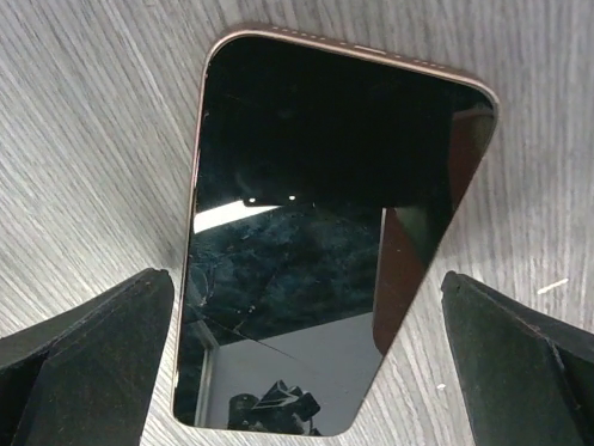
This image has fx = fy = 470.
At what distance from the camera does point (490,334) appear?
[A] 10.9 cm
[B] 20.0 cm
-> [A] 10.9 cm
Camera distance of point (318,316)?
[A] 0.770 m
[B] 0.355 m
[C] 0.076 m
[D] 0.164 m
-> [D] 0.164 m
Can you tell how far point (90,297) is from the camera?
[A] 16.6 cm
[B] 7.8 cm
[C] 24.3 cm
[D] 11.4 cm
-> [A] 16.6 cm
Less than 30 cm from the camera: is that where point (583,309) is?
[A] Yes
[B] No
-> [A] Yes
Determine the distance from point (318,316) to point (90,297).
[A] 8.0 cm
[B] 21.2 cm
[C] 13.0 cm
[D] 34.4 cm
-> [A] 8.0 cm
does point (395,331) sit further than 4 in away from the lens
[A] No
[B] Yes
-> [B] Yes
